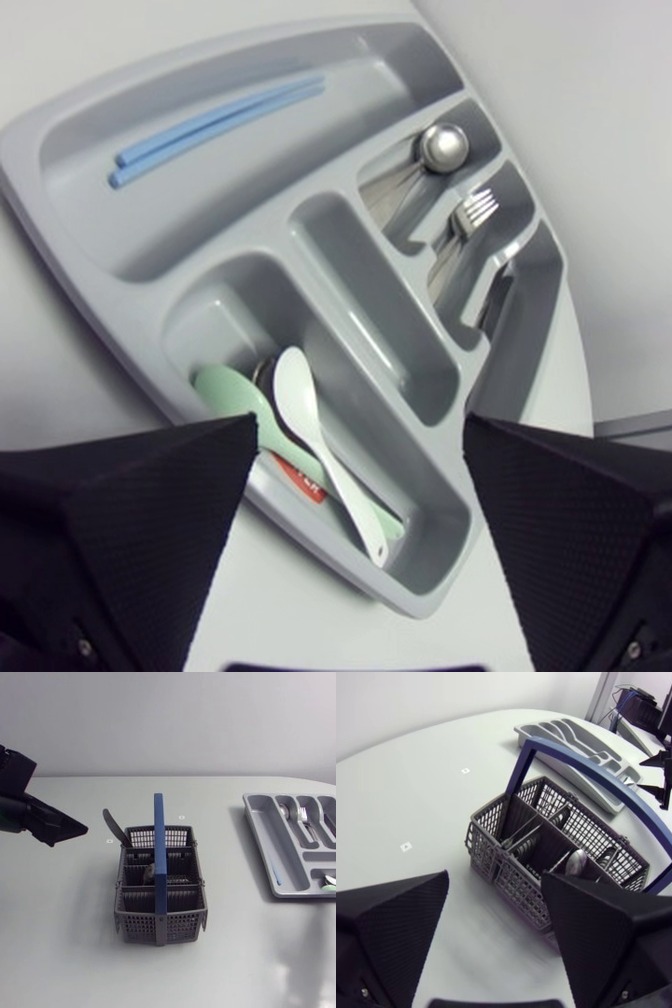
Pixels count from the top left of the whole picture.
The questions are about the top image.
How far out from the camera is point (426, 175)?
32.7 centimetres

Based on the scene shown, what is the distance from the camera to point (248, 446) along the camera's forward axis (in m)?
0.11

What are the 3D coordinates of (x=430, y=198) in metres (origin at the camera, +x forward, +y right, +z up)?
(0.306, 0.071, 0.104)

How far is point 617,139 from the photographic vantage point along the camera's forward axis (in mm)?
460

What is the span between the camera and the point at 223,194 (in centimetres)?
19.5

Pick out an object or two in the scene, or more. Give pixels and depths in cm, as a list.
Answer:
- white plastic spoon (318, 439): 19.3 cm
- metal spoon (430, 150): 32.1 cm
- fork (477, 210): 34.8 cm

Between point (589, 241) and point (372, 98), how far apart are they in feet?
1.53

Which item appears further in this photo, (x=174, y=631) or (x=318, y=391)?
(x=318, y=391)

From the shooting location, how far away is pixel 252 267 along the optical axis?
0.17 meters

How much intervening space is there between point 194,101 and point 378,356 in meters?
0.17

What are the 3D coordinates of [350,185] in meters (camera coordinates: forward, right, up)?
(0.190, 0.006, 0.070)

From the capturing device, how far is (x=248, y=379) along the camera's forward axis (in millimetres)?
183

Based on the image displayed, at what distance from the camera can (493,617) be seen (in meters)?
0.27

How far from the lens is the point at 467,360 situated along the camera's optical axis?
223mm

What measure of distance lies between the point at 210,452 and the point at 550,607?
0.257ft

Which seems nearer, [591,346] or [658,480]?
[658,480]

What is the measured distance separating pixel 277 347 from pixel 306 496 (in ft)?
0.23

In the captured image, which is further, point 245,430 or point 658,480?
point 245,430
